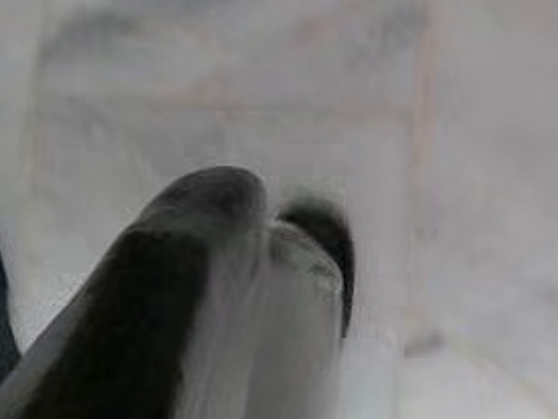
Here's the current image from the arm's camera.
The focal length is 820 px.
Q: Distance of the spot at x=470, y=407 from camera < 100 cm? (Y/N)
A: Y
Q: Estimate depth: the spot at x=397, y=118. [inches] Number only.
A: 25.4
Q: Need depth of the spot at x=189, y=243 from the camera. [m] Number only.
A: 0.075
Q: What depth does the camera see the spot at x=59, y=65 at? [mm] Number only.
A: 685
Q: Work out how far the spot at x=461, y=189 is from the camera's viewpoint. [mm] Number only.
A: 641
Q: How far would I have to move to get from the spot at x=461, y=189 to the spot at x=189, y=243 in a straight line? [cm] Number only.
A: 58.6
